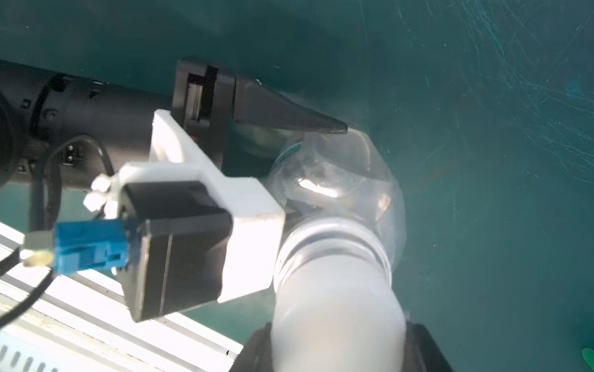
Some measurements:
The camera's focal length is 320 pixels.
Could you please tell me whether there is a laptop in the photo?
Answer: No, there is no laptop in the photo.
Compare the depth of point (437,44) and point (188,280); which is closer to the camera?
Answer: Point (188,280).
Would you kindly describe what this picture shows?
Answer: A black robot arm with a white mount and a blue connector reaches over a dark green surface, beside a clear plastic object and a white rounded object.
Would you say the point at (334,366) or point (143,129) is farther from the camera?
Answer: Point (143,129).
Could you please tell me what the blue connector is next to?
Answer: The blue connector is next to a black box-shaped device on a white mount.
